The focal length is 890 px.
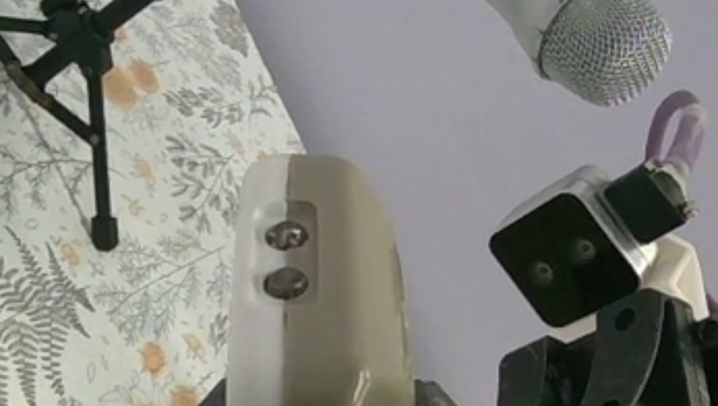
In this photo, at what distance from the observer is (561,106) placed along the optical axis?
799mm

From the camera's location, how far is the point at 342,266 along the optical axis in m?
0.11

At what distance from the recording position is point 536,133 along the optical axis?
81.0cm

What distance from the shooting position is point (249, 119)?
2.603 feet

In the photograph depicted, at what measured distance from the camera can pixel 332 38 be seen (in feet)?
2.87

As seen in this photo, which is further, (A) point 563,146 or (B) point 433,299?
(B) point 433,299

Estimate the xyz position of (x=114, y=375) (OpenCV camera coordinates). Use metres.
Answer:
(-0.143, 0.102, 0.513)

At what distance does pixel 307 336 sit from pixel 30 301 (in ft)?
1.38

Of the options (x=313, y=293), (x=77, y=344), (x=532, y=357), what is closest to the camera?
(x=313, y=293)

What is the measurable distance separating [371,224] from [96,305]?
44.3 centimetres

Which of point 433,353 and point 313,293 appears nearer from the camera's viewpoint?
point 313,293

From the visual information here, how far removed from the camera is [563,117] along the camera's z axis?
800mm

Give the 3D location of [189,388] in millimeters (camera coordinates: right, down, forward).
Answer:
(-109, 120, 563)

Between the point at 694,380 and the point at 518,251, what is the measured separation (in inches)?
3.18

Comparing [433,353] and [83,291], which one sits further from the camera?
[433,353]

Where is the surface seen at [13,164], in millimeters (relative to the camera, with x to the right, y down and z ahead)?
(-202, -21, 521)

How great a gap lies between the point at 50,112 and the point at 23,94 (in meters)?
0.04

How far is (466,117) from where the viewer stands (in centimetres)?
83.2

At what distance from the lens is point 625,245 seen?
0.29m

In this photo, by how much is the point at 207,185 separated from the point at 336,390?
0.60 meters

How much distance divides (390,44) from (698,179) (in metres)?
0.30

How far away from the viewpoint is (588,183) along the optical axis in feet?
0.95

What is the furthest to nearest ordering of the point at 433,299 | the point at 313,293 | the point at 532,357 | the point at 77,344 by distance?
the point at 433,299 → the point at 77,344 → the point at 532,357 → the point at 313,293
